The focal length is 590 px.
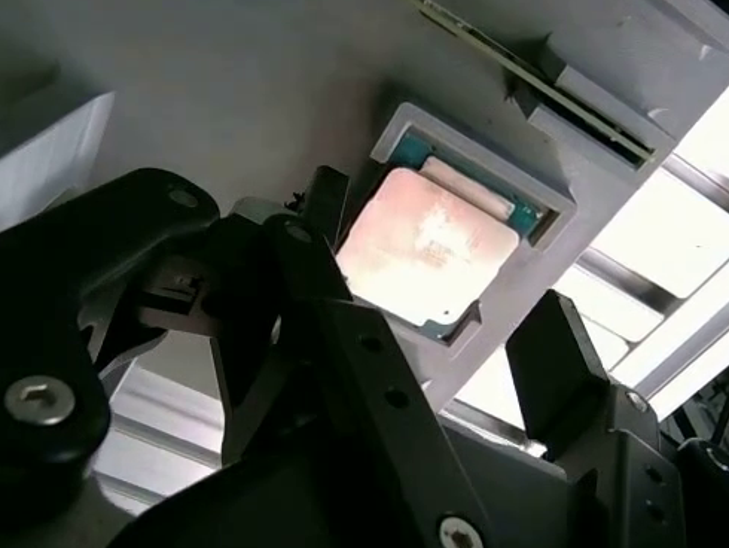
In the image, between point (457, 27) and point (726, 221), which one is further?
point (726, 221)

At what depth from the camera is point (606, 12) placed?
145mm

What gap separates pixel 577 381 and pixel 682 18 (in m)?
0.085

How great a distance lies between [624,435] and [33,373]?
87mm

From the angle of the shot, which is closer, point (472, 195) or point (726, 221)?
point (472, 195)

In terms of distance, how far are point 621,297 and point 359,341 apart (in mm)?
143

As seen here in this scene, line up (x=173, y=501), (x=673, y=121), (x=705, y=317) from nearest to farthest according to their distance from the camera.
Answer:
(x=173, y=501), (x=673, y=121), (x=705, y=317)

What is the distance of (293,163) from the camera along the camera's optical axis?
172mm

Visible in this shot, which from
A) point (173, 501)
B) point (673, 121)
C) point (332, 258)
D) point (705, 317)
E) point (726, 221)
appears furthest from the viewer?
point (705, 317)

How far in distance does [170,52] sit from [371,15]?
0.054 m

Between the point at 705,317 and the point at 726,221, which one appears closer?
the point at 726,221

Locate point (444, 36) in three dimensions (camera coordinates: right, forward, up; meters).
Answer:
(0.020, 0.151, 0.060)

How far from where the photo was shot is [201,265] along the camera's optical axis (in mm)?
101

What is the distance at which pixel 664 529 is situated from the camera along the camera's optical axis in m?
0.077

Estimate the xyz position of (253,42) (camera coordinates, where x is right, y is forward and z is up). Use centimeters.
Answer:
(-2.8, 15.6, 6.0)

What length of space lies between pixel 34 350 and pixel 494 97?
5.05 inches

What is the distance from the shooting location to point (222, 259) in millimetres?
105

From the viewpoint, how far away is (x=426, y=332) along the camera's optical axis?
18.7 centimetres

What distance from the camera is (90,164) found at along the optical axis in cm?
17.6

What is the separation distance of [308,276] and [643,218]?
126 millimetres

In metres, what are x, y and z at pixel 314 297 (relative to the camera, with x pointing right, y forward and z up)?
(-0.008, 0.097, -0.004)

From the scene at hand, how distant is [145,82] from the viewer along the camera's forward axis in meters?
0.163

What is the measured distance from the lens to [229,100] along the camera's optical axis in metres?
0.164
